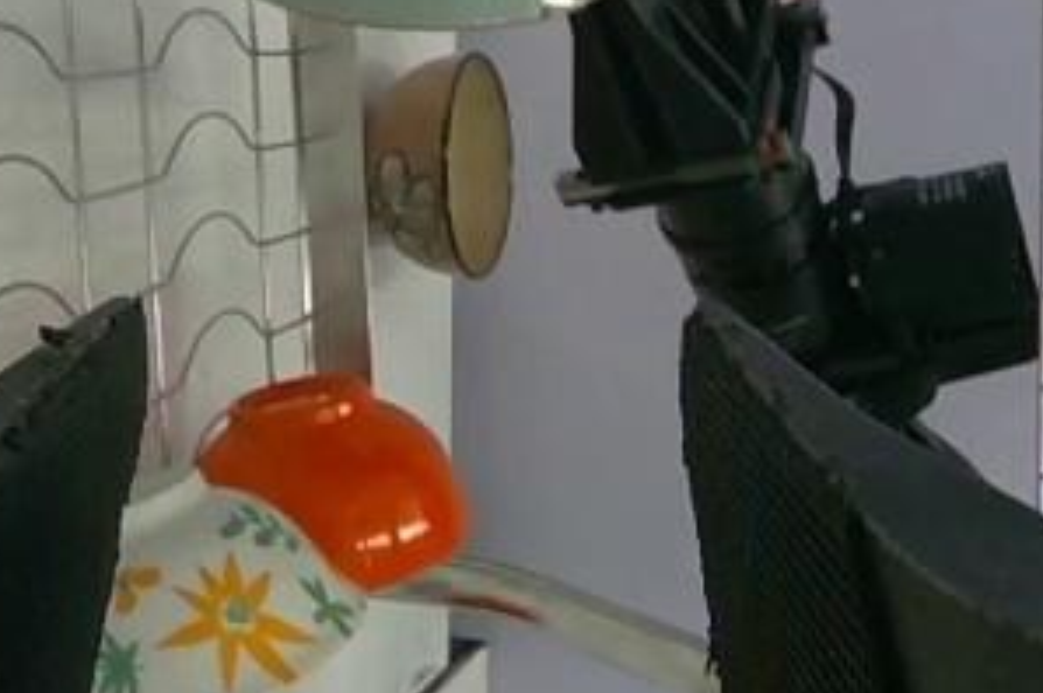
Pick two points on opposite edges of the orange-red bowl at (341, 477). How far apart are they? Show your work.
Actual size: about 9.7 cm
Edge pixels: (241, 399), (455, 552)
Size in the image = sqrt((455 - 241)^2 + (552 - 399)^2) = 263 px
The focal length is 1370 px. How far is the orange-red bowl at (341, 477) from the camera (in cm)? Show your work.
Depth = focal length * actual size / size in the image = 1370 * 9.7 / 263 = 50.5 cm
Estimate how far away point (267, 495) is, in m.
0.47
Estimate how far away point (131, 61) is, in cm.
53.6
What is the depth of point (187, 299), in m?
0.58
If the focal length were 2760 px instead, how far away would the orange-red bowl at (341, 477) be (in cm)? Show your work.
Depth = focal length * actual size / size in the image = 2760 * 9.7 / 263 = 101.8 cm
